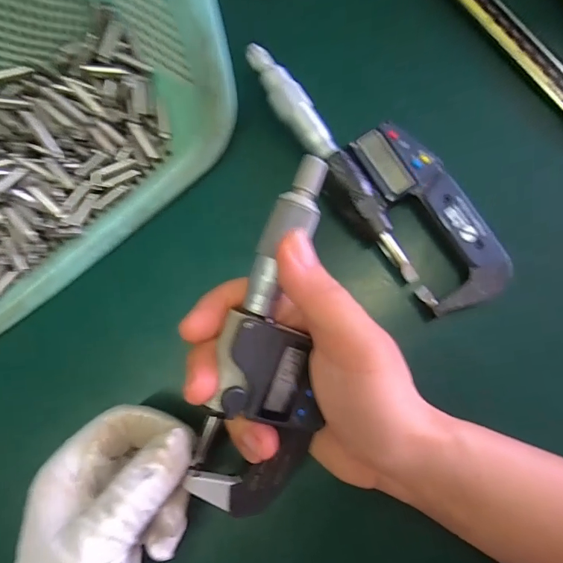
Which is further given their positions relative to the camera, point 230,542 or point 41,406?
point 41,406

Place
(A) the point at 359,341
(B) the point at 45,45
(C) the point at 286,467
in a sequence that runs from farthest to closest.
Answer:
(B) the point at 45,45 → (C) the point at 286,467 → (A) the point at 359,341

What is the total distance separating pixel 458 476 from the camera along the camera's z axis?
176 millimetres

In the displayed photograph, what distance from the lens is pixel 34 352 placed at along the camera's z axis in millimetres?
330

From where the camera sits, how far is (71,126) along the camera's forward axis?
0.790ft

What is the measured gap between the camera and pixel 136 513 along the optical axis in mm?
161

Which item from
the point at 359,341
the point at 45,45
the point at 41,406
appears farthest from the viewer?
the point at 41,406

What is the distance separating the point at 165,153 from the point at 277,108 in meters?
0.07

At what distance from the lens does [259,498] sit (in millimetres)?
197

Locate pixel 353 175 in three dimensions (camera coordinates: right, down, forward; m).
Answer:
(0.038, -0.055, 0.243)

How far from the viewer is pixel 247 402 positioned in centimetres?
17.8

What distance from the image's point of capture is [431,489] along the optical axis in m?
0.18

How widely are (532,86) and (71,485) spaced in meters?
0.32

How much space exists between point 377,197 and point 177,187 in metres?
0.11

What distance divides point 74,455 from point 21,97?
7.34 inches

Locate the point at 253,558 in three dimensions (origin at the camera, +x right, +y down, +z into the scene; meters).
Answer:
(-0.016, 0.164, 0.239)

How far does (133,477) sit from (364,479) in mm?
100

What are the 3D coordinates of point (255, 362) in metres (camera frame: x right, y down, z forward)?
(-0.011, 0.034, 0.177)

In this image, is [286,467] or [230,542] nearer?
[286,467]

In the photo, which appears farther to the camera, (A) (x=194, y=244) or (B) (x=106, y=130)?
(A) (x=194, y=244)

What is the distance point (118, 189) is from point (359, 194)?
133mm

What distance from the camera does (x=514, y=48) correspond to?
268 millimetres

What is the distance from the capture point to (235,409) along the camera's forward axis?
0.579 ft
